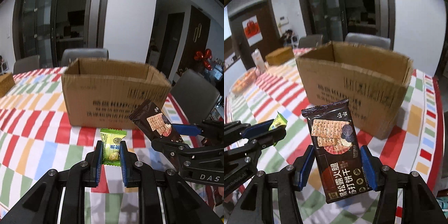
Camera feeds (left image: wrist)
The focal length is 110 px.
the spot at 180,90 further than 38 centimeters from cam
Yes
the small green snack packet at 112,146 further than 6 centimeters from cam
Yes
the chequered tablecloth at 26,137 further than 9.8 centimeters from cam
Yes
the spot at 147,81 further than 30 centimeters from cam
No
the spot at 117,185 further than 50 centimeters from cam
No
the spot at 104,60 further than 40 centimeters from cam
No
